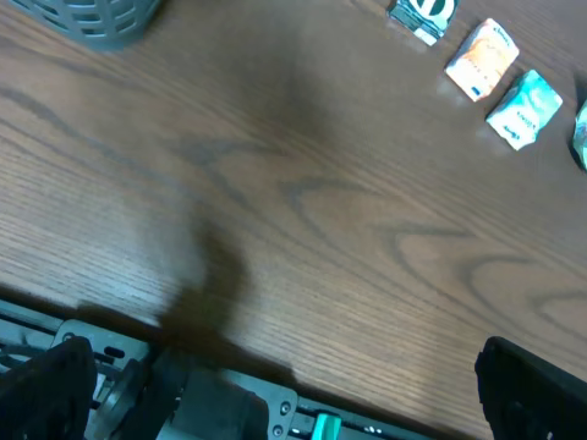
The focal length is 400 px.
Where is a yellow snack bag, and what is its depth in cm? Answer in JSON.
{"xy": [484, 56], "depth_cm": 42.4}
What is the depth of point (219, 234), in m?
0.358
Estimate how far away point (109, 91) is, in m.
0.346
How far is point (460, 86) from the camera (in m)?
0.443
